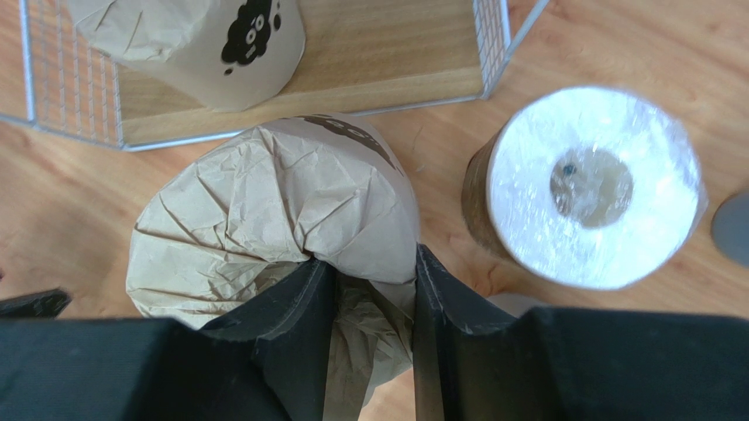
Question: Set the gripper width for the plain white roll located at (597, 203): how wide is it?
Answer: The plain white roll located at (597, 203): about 9.8 cm.

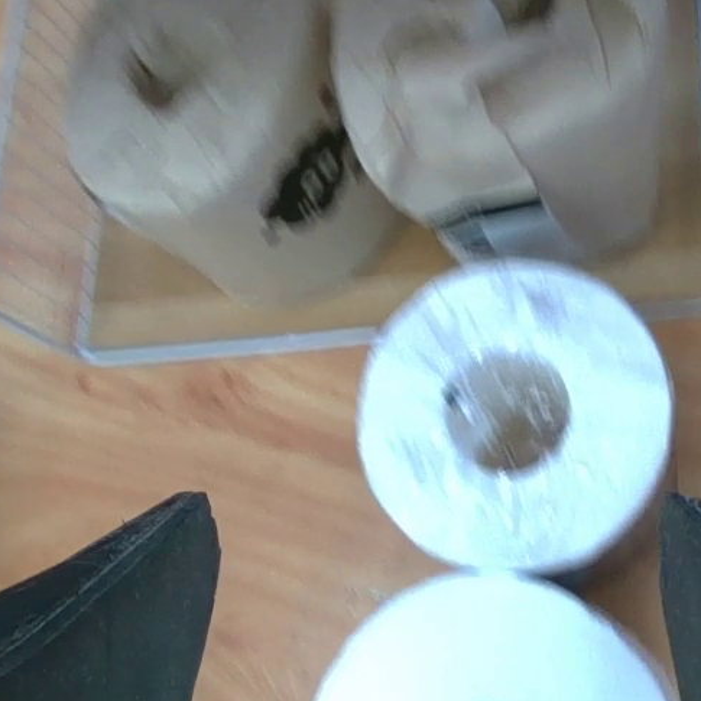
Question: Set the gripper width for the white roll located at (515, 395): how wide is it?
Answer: The white roll located at (515, 395): about 9.8 cm.

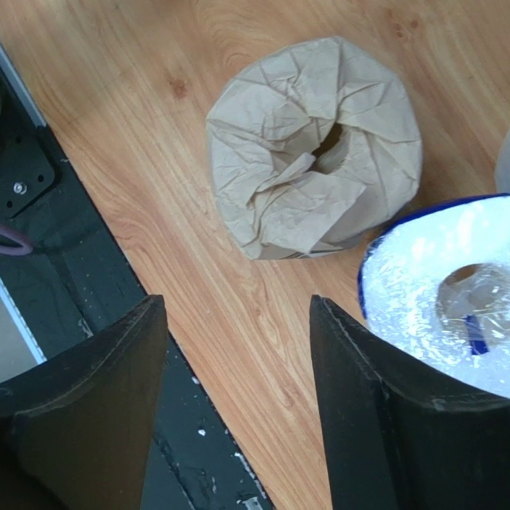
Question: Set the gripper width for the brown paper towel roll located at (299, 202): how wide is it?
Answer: The brown paper towel roll located at (299, 202): about 10.2 cm.

